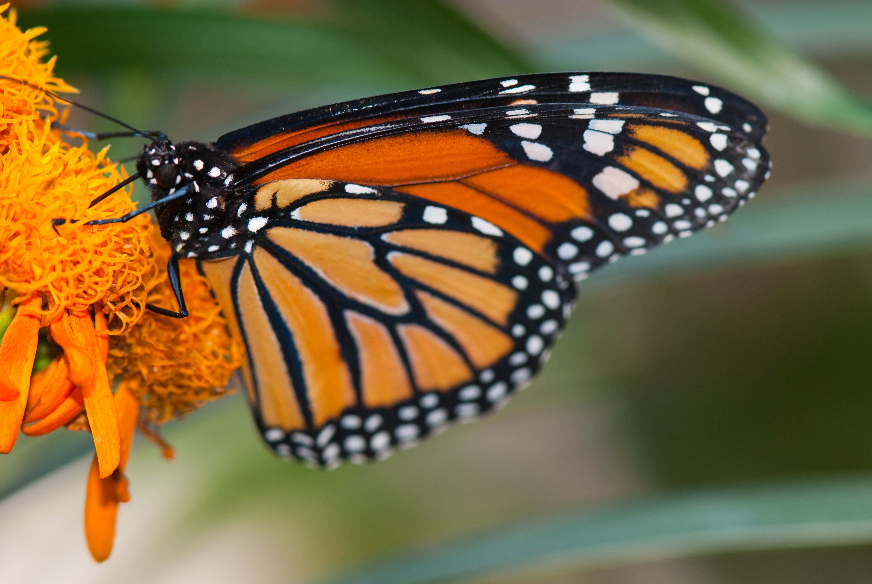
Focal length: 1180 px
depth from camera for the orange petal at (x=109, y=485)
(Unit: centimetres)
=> I'd say 9.7 cm.
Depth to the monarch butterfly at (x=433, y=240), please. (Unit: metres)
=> The camera is 0.121 m from the monarch butterfly at (x=433, y=240).
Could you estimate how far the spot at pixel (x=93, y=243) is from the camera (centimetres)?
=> Maybe 9.5 cm.
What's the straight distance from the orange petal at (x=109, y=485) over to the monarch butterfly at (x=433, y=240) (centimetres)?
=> 4.2 cm
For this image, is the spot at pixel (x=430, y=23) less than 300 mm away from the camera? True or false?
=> True
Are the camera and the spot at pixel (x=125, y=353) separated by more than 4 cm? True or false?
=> True
